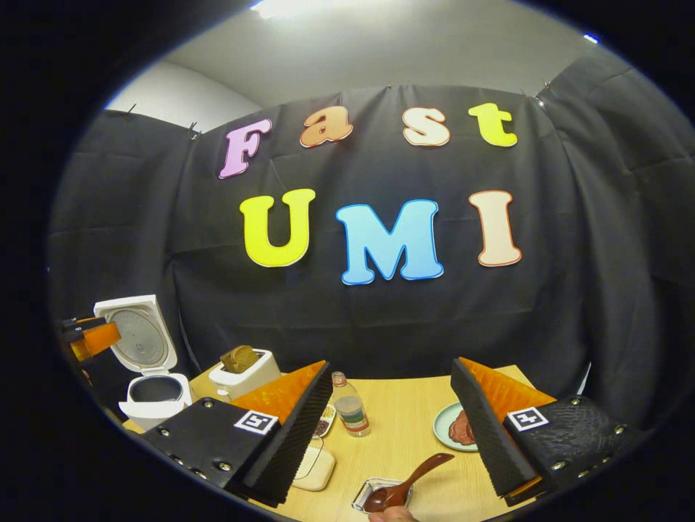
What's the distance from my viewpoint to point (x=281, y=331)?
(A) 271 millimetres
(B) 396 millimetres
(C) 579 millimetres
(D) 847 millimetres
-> (D) 847 millimetres
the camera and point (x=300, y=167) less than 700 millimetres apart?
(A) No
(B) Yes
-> (A) No
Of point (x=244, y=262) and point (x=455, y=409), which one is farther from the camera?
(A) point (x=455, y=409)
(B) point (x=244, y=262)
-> (B) point (x=244, y=262)
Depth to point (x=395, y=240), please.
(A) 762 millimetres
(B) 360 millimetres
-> (A) 762 millimetres
